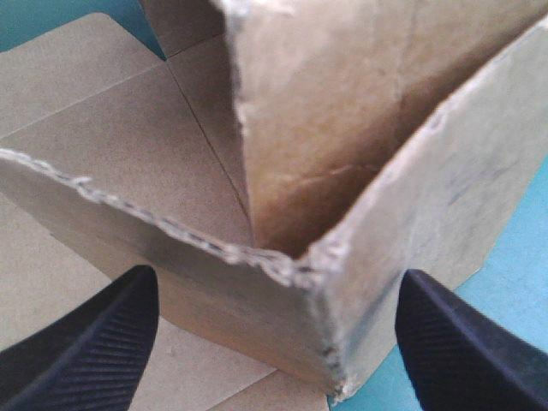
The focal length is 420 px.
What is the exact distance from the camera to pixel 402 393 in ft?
0.692

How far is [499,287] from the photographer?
0.229 m

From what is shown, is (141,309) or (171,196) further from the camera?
(171,196)

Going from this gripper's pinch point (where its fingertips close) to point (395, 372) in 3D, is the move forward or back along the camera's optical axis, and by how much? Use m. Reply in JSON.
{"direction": "forward", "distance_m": 0.094}

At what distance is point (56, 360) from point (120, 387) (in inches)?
1.20

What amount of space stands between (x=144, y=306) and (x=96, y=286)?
0.177 m

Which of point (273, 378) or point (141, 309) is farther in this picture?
point (273, 378)

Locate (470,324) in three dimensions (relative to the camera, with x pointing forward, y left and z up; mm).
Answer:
(89, -41, -29)

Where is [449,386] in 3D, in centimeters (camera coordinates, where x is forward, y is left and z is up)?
(9.1, -3.7, -4.3)

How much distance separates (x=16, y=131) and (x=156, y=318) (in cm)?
30.0

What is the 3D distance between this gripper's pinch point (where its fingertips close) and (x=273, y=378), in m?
0.122

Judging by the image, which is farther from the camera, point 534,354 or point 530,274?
point 530,274

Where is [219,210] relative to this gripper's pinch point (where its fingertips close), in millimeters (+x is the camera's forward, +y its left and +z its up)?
(159, 37, 16)

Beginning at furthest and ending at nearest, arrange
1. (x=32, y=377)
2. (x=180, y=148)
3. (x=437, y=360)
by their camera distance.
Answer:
(x=180, y=148)
(x=437, y=360)
(x=32, y=377)

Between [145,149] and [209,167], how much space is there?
54 mm

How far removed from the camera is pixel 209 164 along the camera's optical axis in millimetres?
302

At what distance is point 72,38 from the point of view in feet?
1.312

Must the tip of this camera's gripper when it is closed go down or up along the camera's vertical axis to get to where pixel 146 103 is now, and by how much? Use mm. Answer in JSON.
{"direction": "up", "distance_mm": 98}

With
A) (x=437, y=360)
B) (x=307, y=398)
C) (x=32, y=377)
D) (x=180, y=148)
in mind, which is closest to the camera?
(x=32, y=377)

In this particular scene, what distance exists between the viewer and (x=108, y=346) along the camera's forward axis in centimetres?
9.0

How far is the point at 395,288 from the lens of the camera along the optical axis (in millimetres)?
130

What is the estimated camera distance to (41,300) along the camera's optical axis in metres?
0.268

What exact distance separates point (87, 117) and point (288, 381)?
253 millimetres

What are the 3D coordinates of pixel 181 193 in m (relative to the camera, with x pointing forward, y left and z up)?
(0.292, 0.063, -0.005)

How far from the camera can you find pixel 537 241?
9.37 inches

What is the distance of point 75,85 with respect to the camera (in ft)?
1.199

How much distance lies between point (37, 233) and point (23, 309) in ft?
0.173
